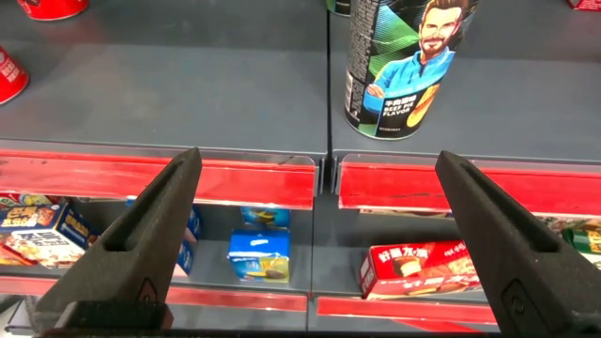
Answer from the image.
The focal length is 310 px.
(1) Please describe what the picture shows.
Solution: The picture shows two dark gripper fingers in front of grey store shelves with red front strips, holding a can with a bearded man on it and various colourful packages.
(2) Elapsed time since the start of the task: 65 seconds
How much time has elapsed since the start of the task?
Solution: A total of 65 seconds has elapsed since the start of the task.
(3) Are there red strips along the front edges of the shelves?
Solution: Yes, there are.
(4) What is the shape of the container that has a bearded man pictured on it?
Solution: The container is cylindrical.
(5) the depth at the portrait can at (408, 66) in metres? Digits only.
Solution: 0.194
